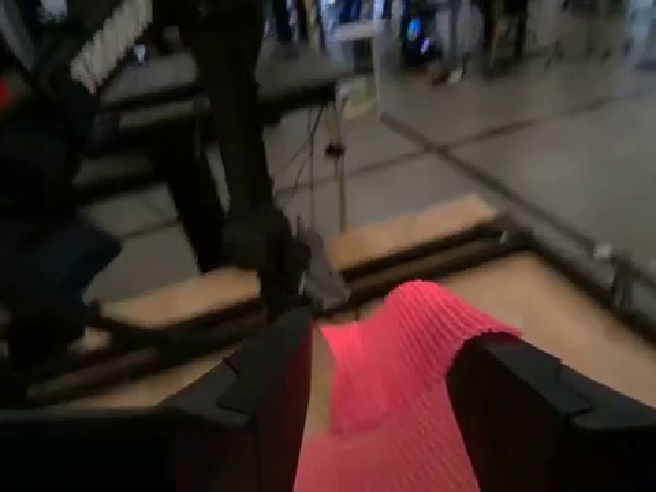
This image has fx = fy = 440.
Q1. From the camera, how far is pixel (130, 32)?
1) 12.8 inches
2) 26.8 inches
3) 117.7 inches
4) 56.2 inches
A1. 1) 12.8 inches

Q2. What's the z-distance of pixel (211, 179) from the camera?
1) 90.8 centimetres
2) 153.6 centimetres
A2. 1) 90.8 centimetres

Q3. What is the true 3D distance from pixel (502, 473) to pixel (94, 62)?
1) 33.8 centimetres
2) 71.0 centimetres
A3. 1) 33.8 centimetres

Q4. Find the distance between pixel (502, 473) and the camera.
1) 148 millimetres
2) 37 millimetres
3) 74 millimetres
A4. 3) 74 millimetres

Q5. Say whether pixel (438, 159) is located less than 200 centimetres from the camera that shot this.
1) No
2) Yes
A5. 1) No

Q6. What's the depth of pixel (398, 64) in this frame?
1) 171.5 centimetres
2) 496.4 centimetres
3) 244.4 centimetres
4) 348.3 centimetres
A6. 2) 496.4 centimetres

